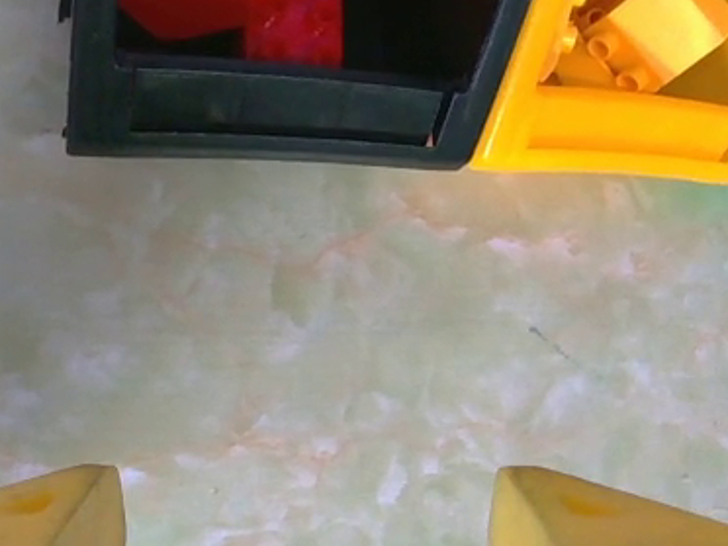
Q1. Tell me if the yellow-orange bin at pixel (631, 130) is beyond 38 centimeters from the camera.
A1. no

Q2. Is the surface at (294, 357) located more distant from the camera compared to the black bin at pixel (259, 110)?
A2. yes

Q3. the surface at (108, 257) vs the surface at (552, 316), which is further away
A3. surface at (552, 316)

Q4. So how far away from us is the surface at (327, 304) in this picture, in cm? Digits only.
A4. 24.3

